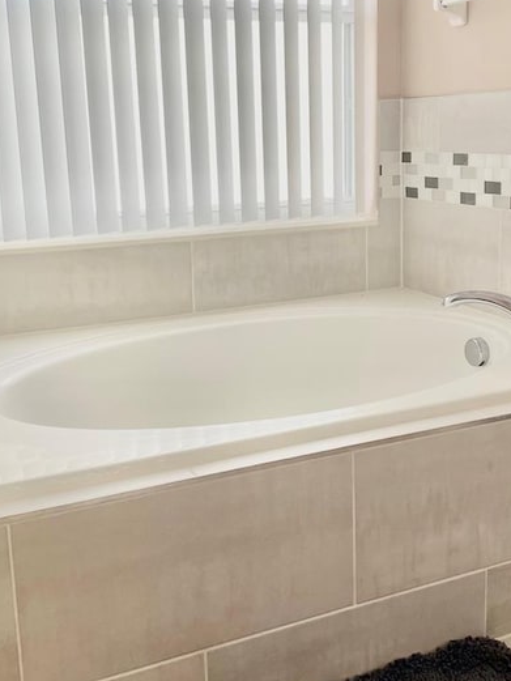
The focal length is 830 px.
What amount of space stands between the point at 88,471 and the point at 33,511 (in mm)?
118

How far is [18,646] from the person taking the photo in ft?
4.68

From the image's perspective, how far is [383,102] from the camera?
2.72m

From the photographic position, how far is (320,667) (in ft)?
5.48

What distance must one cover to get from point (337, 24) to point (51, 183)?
1.04 metres

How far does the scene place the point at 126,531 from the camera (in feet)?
4.78

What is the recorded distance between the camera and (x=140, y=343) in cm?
236

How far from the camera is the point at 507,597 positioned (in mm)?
1832

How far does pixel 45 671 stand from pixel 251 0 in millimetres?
1903

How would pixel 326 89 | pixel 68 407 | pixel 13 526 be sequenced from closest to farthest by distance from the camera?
pixel 13 526 → pixel 68 407 → pixel 326 89

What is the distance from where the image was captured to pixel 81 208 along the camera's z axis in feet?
7.93

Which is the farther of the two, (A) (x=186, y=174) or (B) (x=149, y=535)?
(A) (x=186, y=174)

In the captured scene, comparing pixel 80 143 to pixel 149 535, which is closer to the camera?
pixel 149 535

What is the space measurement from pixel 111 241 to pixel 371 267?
909mm

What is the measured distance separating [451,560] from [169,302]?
1.21 metres

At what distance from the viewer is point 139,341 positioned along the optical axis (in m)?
2.36

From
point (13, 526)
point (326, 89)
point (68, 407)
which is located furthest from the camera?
point (326, 89)

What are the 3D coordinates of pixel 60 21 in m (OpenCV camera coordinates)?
(-0.54, -0.88, 2.27)

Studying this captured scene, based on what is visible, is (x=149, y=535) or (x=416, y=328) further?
(x=416, y=328)

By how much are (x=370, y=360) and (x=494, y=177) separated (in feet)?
2.16

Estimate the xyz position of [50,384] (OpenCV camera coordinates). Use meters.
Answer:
(-0.53, 0.11, 2.17)

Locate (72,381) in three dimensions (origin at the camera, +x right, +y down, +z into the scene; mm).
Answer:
(-483, 105, 2234)

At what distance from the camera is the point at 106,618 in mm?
1474
